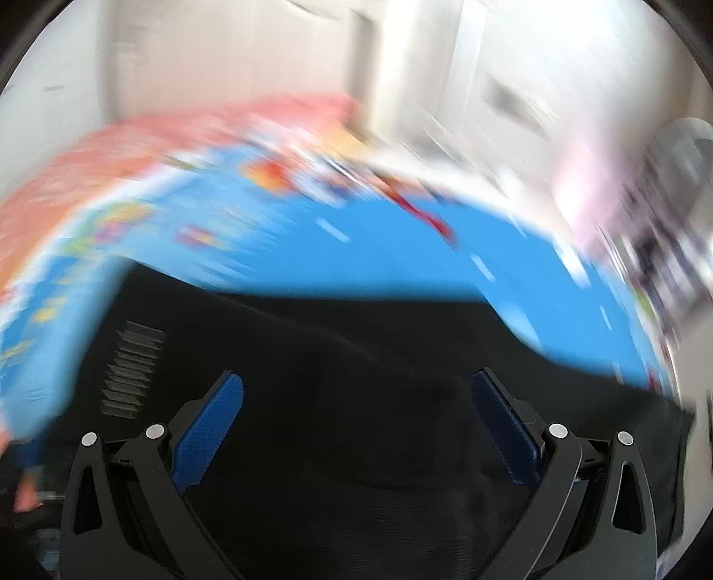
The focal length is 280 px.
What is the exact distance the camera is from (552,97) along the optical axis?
17.50 inches

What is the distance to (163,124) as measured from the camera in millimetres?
700

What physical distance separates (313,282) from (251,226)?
0.378ft

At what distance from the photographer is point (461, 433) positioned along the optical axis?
14.7 cm

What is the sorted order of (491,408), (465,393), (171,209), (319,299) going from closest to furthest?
(491,408), (465,393), (319,299), (171,209)

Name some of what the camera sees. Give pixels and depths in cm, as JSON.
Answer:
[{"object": "black pants", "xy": [357, 339], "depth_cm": 18.8}]

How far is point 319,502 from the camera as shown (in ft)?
0.378

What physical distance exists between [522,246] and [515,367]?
0.234m

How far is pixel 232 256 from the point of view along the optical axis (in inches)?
9.89

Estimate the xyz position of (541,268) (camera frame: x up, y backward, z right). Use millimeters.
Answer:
(37, -310, 247)

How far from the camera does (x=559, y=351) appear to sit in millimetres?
221

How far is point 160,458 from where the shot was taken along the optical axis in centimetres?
4.7

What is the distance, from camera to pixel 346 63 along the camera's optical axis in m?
0.562

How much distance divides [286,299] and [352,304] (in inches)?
2.05

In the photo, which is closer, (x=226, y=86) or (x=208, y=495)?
(x=208, y=495)

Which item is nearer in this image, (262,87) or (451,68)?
(451,68)

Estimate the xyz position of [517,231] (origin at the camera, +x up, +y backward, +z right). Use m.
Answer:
(0.097, -0.359, 0.241)

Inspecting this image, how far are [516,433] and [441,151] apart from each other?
72.3cm
